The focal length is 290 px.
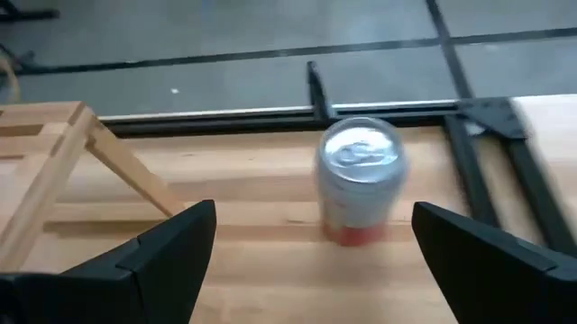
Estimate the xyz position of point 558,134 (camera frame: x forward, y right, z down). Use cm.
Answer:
(32.7, 29.9, -3.1)

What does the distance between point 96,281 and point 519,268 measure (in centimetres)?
8.4

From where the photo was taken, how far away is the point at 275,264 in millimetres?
285

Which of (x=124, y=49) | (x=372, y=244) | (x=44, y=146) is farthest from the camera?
(x=124, y=49)

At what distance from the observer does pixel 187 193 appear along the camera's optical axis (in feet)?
1.120

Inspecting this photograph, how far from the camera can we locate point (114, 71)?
194.4cm

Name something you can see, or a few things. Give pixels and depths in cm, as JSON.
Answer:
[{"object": "red-and-silver can", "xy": [361, 181], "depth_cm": 19.3}]

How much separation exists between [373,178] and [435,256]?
102 millimetres

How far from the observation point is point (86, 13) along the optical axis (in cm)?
242.9

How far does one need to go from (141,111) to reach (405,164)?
5.971ft

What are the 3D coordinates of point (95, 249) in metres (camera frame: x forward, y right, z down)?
(0.318, -0.219, 0.097)

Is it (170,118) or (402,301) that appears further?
(170,118)

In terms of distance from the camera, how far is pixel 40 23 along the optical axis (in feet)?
7.881

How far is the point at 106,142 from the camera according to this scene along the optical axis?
0.218 metres

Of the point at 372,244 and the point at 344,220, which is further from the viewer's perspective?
the point at 372,244

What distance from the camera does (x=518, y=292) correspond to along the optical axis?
6.3cm

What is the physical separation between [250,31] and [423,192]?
198.0 cm

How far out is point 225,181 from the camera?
1.130ft
